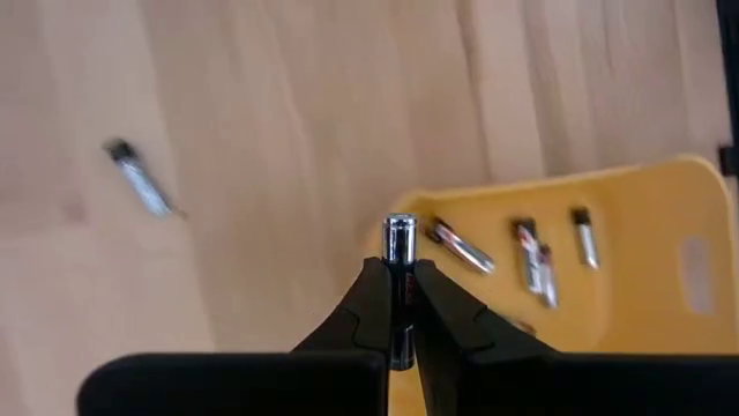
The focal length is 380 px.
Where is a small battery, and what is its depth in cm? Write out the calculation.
Pixel: (581, 215)
Opposite edges: (578, 208), (593, 268)
Apparent span = √((593 − 578)² + (268 − 208)²) = 62 px
Physical span ≈ 4.5 cm
Depth = focal length × physical span / apparent span = 380 × 4.5 / 62 = 27.6 cm
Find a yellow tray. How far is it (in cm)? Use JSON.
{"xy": [648, 305], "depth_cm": 26.0}
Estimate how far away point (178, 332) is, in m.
0.207
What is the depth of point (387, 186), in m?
0.236
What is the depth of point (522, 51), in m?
0.259
